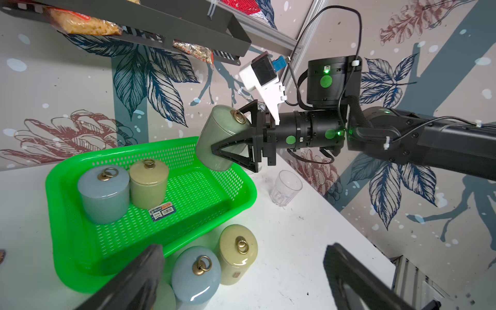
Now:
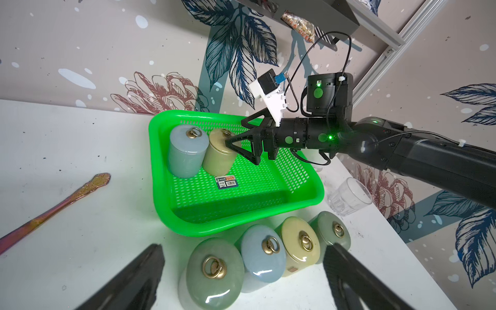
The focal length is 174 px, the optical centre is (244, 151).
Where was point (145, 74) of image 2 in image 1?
[40, 119]
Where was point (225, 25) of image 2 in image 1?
[128, 54]
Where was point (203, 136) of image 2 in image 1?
[121, 173]
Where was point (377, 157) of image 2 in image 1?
moved
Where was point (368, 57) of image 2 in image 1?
hidden
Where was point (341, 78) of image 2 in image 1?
moved
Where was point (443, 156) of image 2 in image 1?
moved
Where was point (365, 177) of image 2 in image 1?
[302, 164]
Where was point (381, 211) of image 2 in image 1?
[319, 189]
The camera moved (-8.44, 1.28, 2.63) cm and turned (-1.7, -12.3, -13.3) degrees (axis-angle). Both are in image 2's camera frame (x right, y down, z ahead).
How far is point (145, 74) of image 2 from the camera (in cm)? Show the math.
In image 1: (40, 119)
Lens distortion: small, but non-square pixels can throw off triangulation
Depth ≈ 46.1 cm
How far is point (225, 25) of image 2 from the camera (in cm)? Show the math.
In image 1: (128, 54)
Lens distortion: small, but non-square pixels can throw off triangulation
Depth ≈ 45.5 cm
